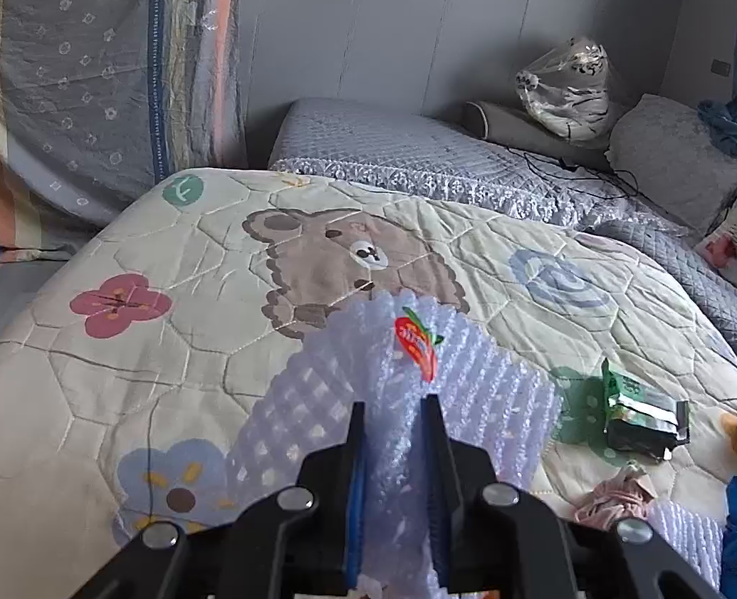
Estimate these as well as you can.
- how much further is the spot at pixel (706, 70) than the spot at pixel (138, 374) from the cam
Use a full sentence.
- The spot at pixel (706, 70) is more remote from the camera than the spot at pixel (138, 374) by 1290 millimetres.
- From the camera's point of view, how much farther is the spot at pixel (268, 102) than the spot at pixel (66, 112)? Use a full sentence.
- The spot at pixel (268, 102) is farther from the camera than the spot at pixel (66, 112) by 626 millimetres.
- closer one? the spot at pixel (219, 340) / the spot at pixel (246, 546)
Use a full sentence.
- Between the spot at pixel (219, 340) and the spot at pixel (246, 546), the one that comes first in depth is the spot at pixel (246, 546).
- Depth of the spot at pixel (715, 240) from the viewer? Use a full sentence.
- The spot at pixel (715, 240) lies at roughly 1069 millimetres from the camera.
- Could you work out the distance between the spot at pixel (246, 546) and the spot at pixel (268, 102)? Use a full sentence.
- In the real scene, the spot at pixel (246, 546) and the spot at pixel (268, 102) are separated by 1998 millimetres, point to point.
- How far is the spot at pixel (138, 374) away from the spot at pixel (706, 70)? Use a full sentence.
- Going straight from the spot at pixel (138, 374) to the spot at pixel (706, 70) covers 2622 millimetres.
